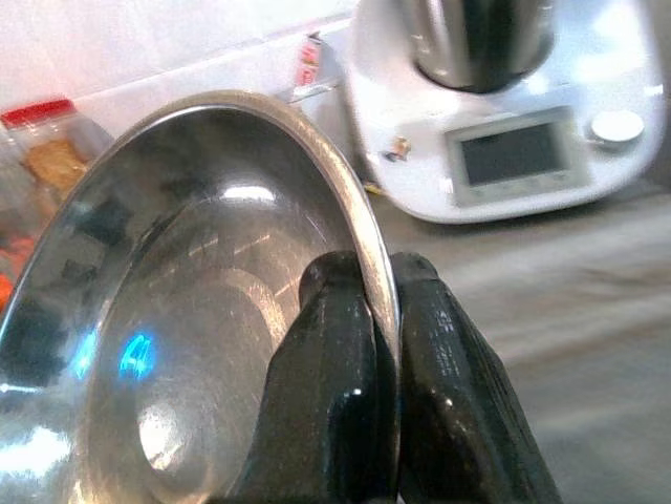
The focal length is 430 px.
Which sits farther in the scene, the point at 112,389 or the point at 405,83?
the point at 405,83

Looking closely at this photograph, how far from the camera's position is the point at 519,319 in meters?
0.27

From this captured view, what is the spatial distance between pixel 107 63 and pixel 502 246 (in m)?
0.66

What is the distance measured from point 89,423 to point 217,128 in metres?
0.12

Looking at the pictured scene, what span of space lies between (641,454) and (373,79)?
1.271 ft

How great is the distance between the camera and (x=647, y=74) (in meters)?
0.38

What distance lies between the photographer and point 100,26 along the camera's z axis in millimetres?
649

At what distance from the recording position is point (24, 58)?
67.4 cm

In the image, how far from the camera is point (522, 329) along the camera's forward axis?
10.44 inches

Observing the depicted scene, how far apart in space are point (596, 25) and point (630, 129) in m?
0.11

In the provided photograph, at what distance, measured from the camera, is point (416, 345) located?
0.217ft

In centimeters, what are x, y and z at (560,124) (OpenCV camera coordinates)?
(20.1, -11.0, 38.4)

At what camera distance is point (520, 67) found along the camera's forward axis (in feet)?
1.33

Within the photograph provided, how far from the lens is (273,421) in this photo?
0.06 metres

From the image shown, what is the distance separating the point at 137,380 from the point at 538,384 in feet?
0.63

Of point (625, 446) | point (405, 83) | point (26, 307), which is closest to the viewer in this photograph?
point (26, 307)

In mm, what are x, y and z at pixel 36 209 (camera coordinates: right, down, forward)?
(-480, -58, 676)

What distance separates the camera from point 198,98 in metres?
0.12

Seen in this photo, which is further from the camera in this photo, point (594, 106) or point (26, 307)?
point (594, 106)

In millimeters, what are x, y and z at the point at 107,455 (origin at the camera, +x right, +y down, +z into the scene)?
(-83, 75, 153)

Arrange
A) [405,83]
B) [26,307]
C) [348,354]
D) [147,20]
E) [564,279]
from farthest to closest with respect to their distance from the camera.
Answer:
[147,20]
[405,83]
[564,279]
[26,307]
[348,354]

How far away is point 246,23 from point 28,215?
0.46 meters

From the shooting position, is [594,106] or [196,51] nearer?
[594,106]
